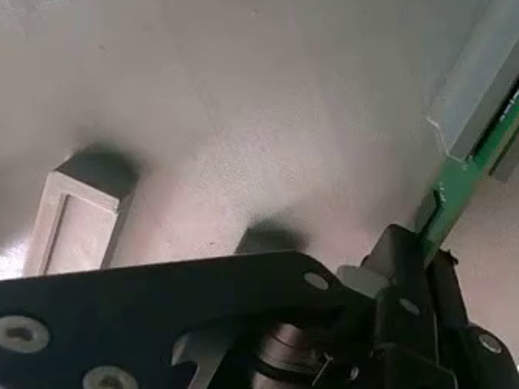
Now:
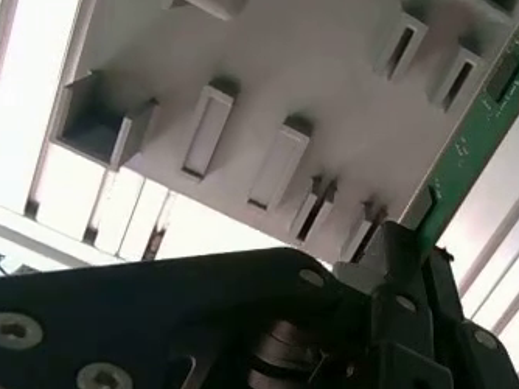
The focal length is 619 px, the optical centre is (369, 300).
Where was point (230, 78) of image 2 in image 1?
[111, 148]
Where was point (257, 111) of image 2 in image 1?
[175, 217]
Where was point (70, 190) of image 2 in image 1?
out of view
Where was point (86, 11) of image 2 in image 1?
out of view
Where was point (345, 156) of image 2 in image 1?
hidden
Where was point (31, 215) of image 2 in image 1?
out of view
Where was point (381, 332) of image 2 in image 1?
on the gripper
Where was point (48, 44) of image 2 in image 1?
out of view
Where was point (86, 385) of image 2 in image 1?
on the gripper
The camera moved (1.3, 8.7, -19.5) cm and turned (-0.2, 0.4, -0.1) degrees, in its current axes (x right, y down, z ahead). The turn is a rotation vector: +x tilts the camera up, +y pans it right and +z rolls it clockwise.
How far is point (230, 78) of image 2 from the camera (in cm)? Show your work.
In image 1: (111, 148)
Lens distortion: small
With the camera's turn undone = (111, 148) rotated by (0.2, -0.4, 0.1) degrees = (106, 145)
Parallax in x = 106 - 230 = -124 px
Pixels from centre = 106 - 369 = -263 px
Depth = (focal length * move right - pixels from centre * move ahead) / parallax = (619 * 1.3 - (-263) * (-19.5)) / (-124) = (804.7 - 5128.5) / (-124) = -4323.8 / (-124) = 34.9 cm
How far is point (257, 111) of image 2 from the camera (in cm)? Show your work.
In image 1: (175, 217)
Lens distortion: small
With the camera's turn undone = (175, 217) rotated by (0.2, -0.4, 0.1) degrees = (170, 214)
Parallax in y = 214 - 111 = 103 px
Pixels from centre = 214 - 300 = -86 px
Depth = (focal length * move down - pixels from centre * move ahead) / parallax = (619 * 8.7 - (-86) * (-19.5)) / 103 = (5385.3 - 1677) / 103 = 3708.3 / 103 = 36.0 cm
